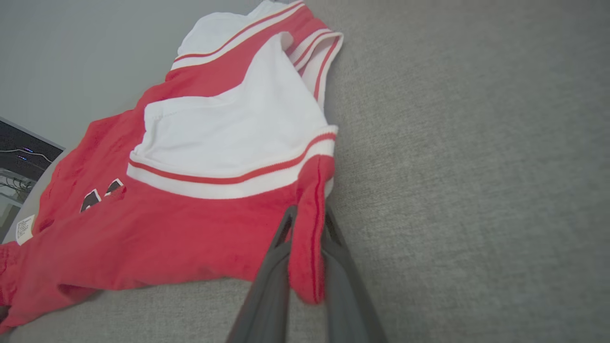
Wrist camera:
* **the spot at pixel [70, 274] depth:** 139 mm
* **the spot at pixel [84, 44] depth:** 572 mm
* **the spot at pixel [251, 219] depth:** 114 mm
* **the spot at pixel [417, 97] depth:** 107 mm
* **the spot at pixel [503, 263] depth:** 72 mm
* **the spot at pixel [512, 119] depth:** 85 mm
